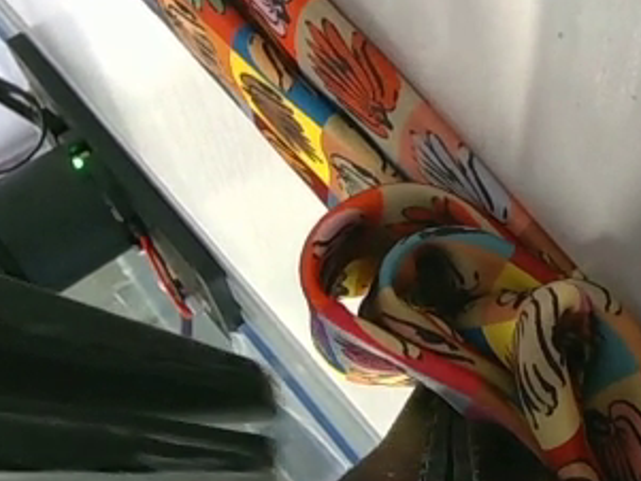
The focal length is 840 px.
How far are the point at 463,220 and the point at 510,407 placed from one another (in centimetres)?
3.3

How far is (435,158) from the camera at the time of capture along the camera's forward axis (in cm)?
14.3

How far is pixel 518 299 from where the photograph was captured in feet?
0.421

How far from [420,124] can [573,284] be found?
42mm

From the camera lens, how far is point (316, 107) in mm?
165

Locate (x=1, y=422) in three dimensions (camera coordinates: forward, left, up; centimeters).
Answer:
(9.5, 3.4, -2.0)

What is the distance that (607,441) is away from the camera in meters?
0.115

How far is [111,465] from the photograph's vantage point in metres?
0.110

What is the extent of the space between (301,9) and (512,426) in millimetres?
87

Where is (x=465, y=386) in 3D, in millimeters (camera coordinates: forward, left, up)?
(120, -22, -22)

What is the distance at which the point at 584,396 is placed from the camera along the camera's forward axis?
117 mm

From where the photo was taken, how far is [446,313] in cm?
13.4

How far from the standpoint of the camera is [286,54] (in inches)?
6.54

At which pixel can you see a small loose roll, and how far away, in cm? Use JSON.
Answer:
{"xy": [448, 309], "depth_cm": 13.4}
